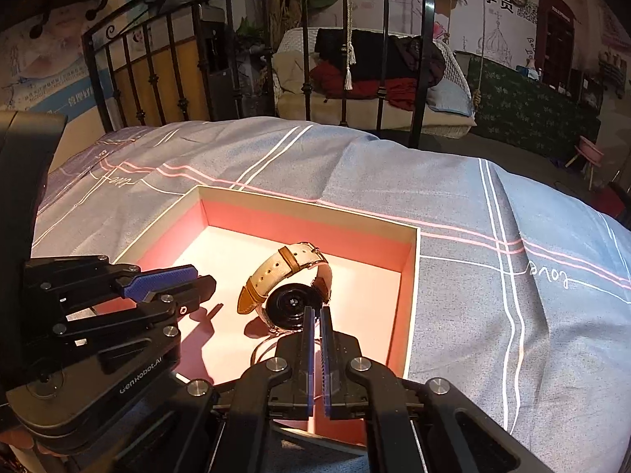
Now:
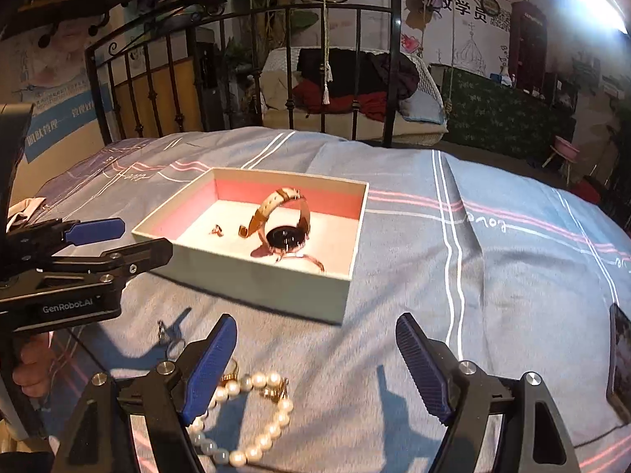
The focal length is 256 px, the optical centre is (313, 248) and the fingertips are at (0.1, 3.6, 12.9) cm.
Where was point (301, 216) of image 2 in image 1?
[318, 275]
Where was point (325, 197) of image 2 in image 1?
[357, 240]
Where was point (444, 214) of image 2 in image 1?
[502, 260]
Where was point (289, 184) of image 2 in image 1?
[304, 218]
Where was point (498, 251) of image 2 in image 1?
[564, 327]
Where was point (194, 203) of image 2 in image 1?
[179, 230]
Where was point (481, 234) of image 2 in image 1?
[546, 296]
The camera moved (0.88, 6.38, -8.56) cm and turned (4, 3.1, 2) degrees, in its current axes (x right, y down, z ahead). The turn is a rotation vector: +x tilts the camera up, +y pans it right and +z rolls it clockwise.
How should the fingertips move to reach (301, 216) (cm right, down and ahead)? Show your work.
Match in image 1: (318, 275)
Lens distortion: small
With the camera's turn undone = (318, 275) rotated by (-4, -3.1, -2) degrees = (305, 293)
Parallax in y = 293 - 216 = 77 px
Pixels from centre = 293 - 248 = 45 px
Depth = (focal length * move down - pixels from centre * move ahead) / parallax = (256 * 6.38 - 45 * (-8.56)) / 77 = (1633.28 - (-385.2)) / 77 = 2018.48 / 77 = 26.2 cm
Right of the camera = (x - centre x) * depth / focal length = (301 - 313) * 26.2 / 256 = -1.2 cm
Down from the camera = (y - centre y) * depth / focal length = (216 - 248) * 26.2 / 256 = -3.3 cm
Offset = (right, down, depth) - fingertips = (-1.2, -3.3, 26.2) - (0.1, 3.6, 12.9) = (-1.3, -6.9, 13.3) cm
Would closing now pinch that exact spot? no
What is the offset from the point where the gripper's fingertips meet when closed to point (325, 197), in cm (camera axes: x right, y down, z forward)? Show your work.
Match in image 1: (357, 240)
Lens distortion: small
With the camera's turn undone = (357, 240) rotated by (-4, -3.1, -2) degrees = (343, 257)
Parallax in y = 257 - 197 = 60 px
Pixels from centre = 257 - 248 = 9 px
Depth = (focal length * move down - pixels from centre * move ahead) / parallax = (256 * 6.38 - 9 * (-8.56)) / 60 = (1633.28 - (-77.04)) / 60 = 1710.32 / 60 = 28.5 cm
Right of the camera = (x - centre x) * depth / focal length = (325 - 313) * 28.5 / 256 = 1.3 cm
Down from the camera = (y - centre y) * depth / focal length = (197 - 248) * 28.5 / 256 = -5.7 cm
Offset = (right, down, depth) - fingertips = (1.3, -5.7, 28.5) - (0.1, 3.6, 12.9) = (1.2, -9.3, 15.6) cm
Would closing now pinch that exact spot? no
